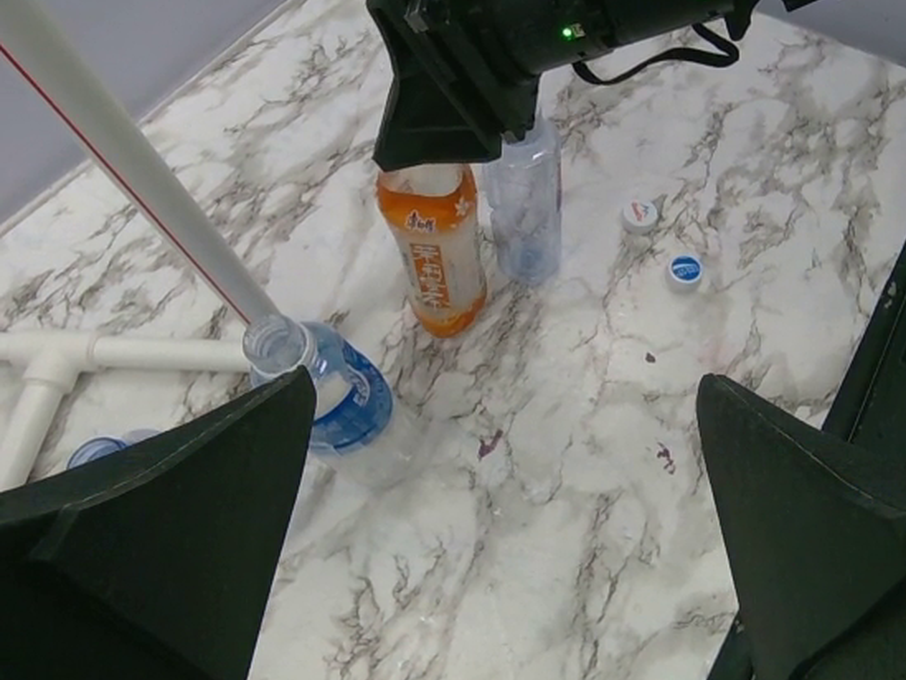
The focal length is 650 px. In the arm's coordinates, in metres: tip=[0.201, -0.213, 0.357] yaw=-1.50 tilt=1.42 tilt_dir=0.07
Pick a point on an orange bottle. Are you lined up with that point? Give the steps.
Orange bottle: at (433, 256)
Going straight down, the gripper lands at: (531, 597)
Offset right in the image: about -0.065 m
Offset up in the image: about 0.197 m
Image right, in the arm's axes = (cos(yaw), sin(yaw)) = (cos(-1.50), sin(-1.50)) = (0.071, -0.997)
Image up, in the arm's axes = (-sin(yaw), cos(yaw)) = (0.997, 0.071)
Move = offset right * image right + offset up * image up = -0.065 * (0.071, -0.997) + 0.197 * (0.997, 0.071) = (0.192, 0.079) m
New position = tip + move = (0.201, -0.213) + (0.192, 0.079) = (0.393, -0.134) m
Length of the move = sqrt(0.192^2 + 0.079^2) = 0.208 m
Lined up (within 0.02 m)? 0.208 >= 0.02, so no
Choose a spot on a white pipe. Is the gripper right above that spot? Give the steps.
White pipe: at (134, 151)
Going straight down, the gripper lands at: (531, 597)
Offset right in the image: about -0.179 m
Offset up in the image: about 0.155 m
Image right, in the arm's axes = (cos(yaw), sin(yaw)) = (cos(-1.50), sin(-1.50)) = (0.071, -0.997)
Image up, in the arm's axes = (-sin(yaw), cos(yaw)) = (0.997, 0.071)
Move = offset right * image right + offset up * image up = -0.179 * (0.071, -0.997) + 0.155 * (0.997, 0.071) = (0.142, 0.189) m
New position = tip + move = (0.201, -0.213) + (0.142, 0.189) = (0.343, -0.024) m
Length of the move = sqrt(0.142^2 + 0.189^2) = 0.236 m
Lined up (within 0.02 m)? 0.236 >= 0.02, so no
